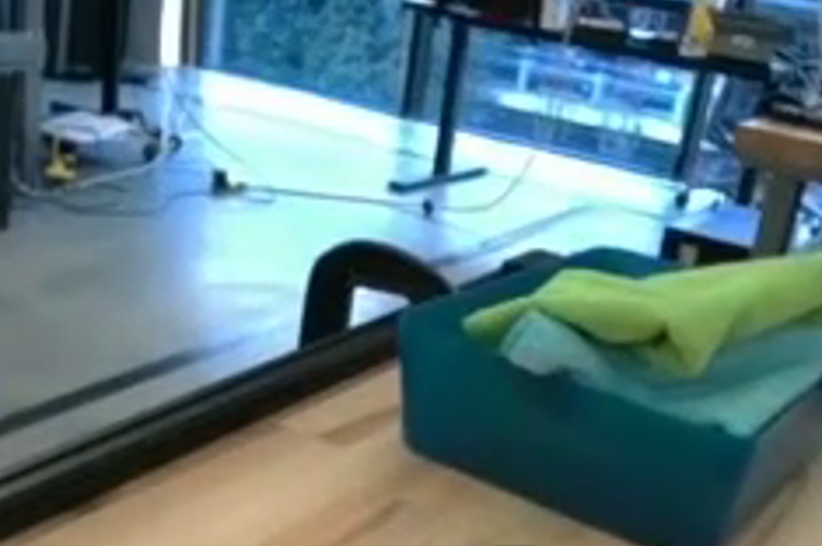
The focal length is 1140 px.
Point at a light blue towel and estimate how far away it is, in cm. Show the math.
Location: (764, 372)
Edges: (514, 366), (811, 384)
Size in the image = √((811 - 514)² + (384 - 366)²) = 298 px
True size ≈ 14.8 cm
Distance from the camera = focal length × true size / size in the image = 1140 × 14.8 / 298 = 56.6 cm
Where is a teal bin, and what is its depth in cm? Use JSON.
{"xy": [655, 477], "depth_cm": 50.2}
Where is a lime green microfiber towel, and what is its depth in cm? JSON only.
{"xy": [676, 316], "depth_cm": 51.7}
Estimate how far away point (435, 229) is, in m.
3.99
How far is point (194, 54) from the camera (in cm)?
488.1
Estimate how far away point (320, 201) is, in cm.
437.0
